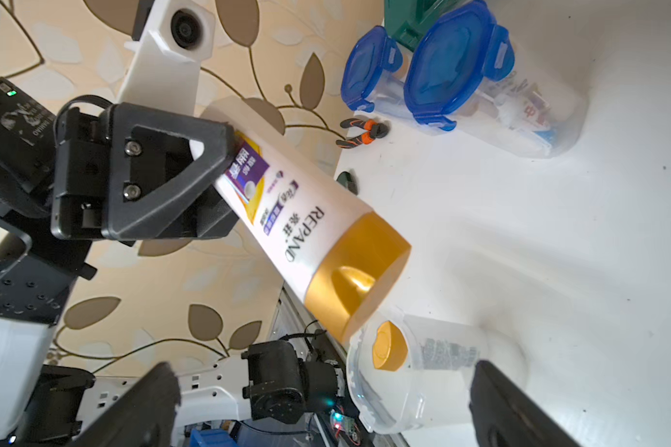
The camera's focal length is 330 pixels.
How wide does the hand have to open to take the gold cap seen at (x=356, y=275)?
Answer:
Around 1.1 inches
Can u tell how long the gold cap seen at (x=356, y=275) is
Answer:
Around 1.7 inches
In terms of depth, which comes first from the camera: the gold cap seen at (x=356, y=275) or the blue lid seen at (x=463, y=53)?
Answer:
The gold cap
